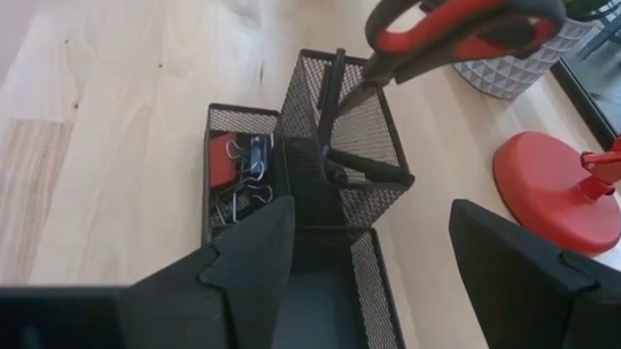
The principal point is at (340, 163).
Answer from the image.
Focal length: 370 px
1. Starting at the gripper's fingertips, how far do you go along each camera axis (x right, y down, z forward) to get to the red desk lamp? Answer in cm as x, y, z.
(21.4, 0.3, 27.8)
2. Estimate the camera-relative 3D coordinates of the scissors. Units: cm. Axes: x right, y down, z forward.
(6.5, -5.2, 15.4)
